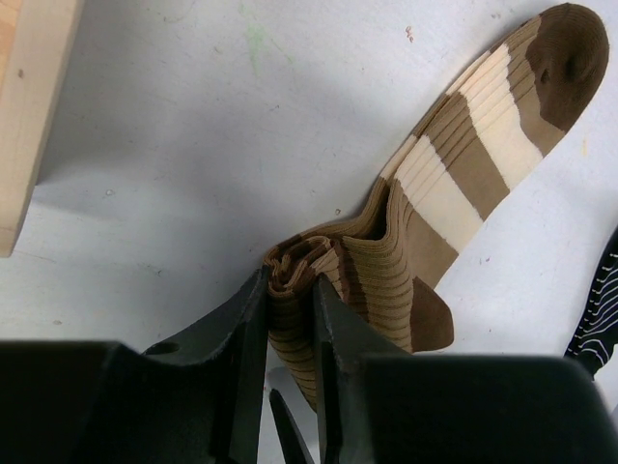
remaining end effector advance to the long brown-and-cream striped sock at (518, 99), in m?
0.090 m
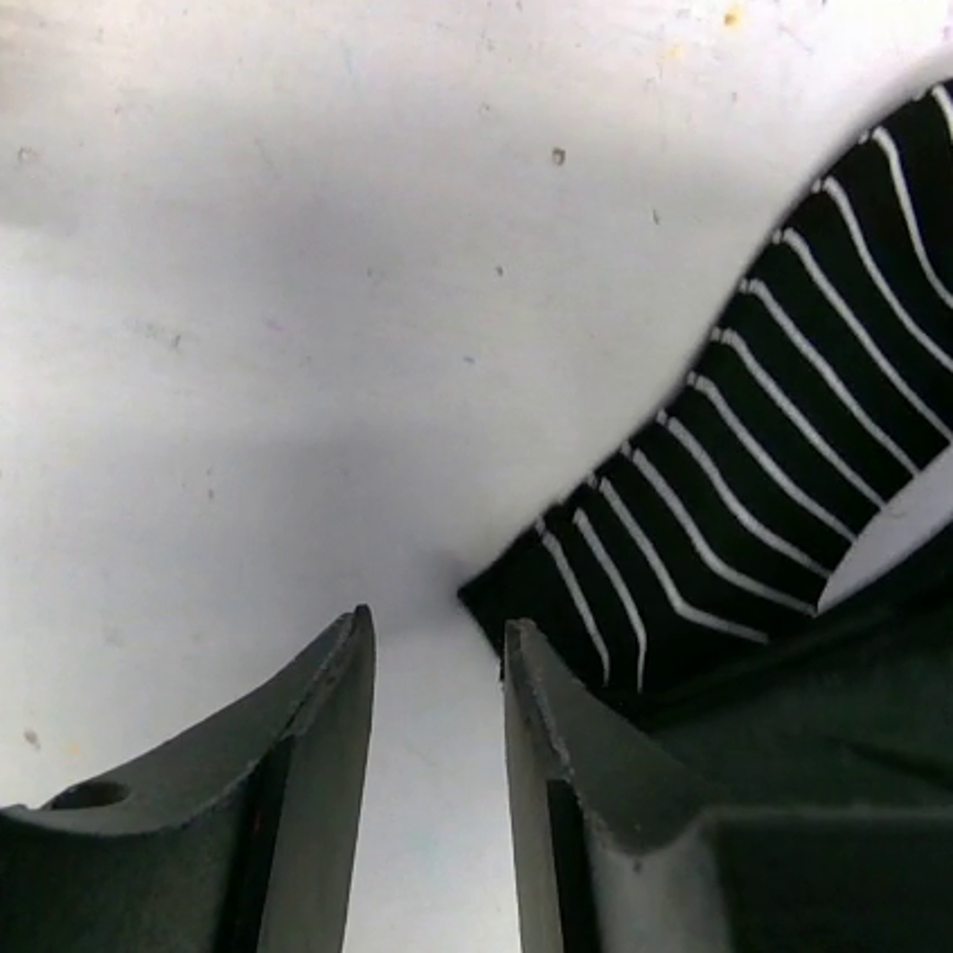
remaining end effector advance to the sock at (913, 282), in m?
0.090 m
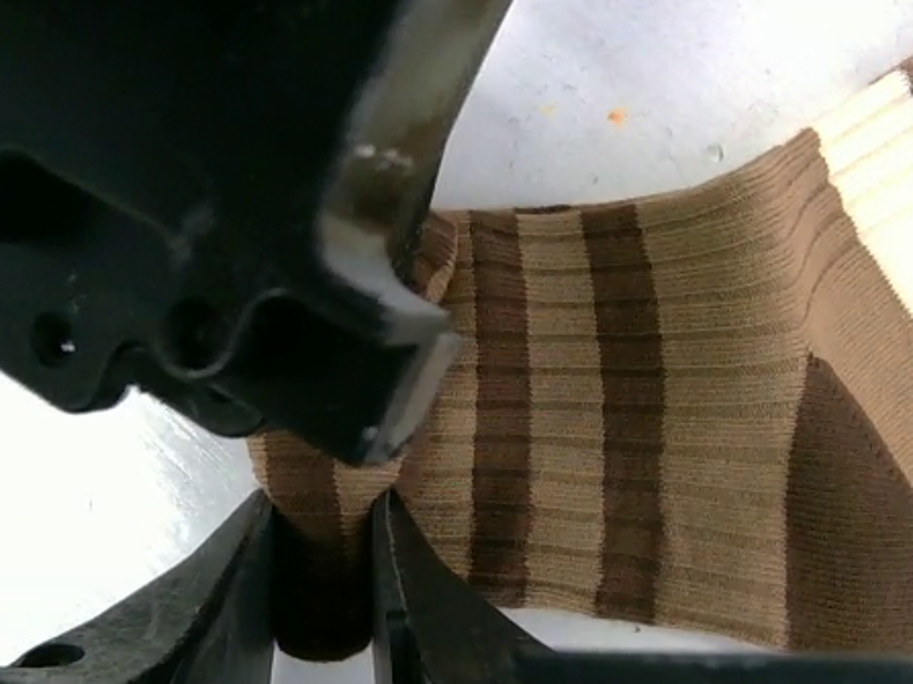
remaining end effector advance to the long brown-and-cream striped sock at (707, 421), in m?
0.013 m
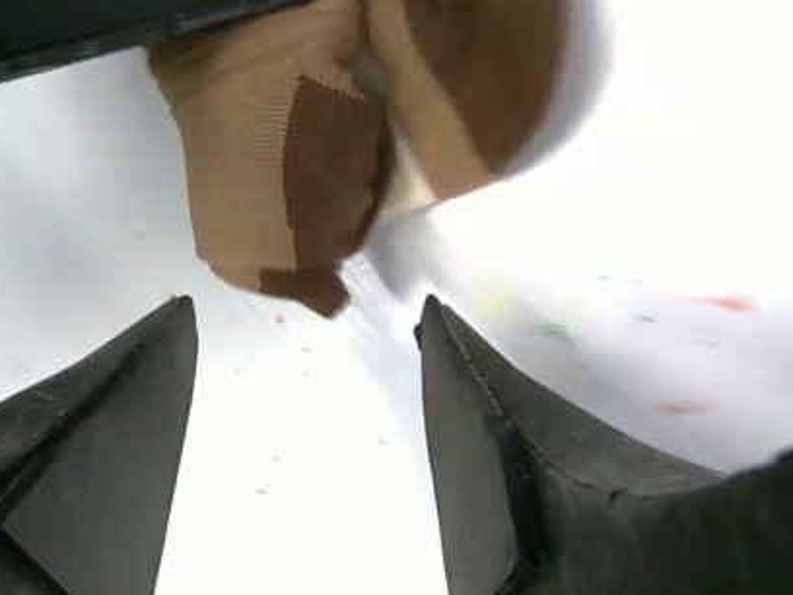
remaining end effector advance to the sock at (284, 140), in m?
0.036 m
